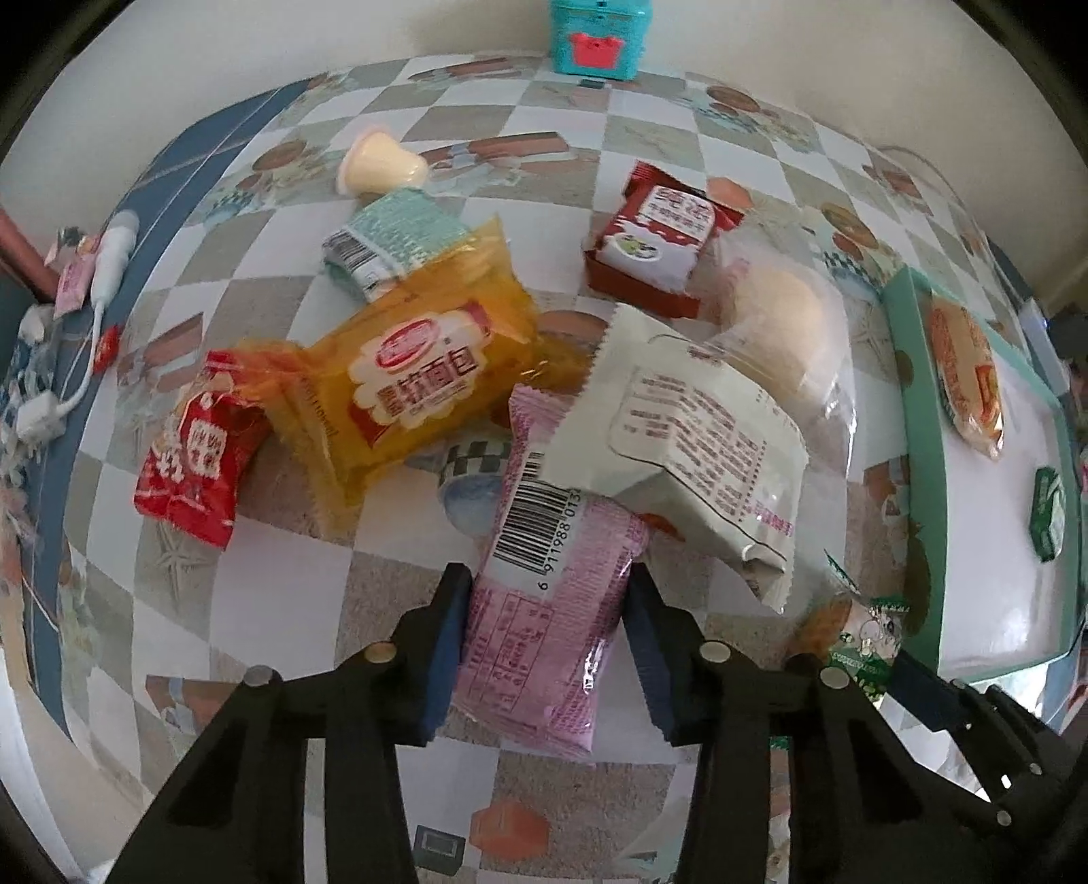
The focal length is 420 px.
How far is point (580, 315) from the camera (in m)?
0.168
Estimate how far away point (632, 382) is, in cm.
11.1
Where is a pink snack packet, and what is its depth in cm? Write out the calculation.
Pixel: (549, 584)
Opposite edges: (484, 559), (624, 587)
Span in the image = sqrt((624 - 484)**2 + (587 - 559)**2) = 143 px
Physical span ~ 3.8 cm
Depth = focal length * physical span / span in the image = 420 * 3.8 / 143 = 11.2 cm
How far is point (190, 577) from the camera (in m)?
0.135
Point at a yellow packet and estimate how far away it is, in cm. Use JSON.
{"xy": [443, 348], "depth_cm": 11.6}
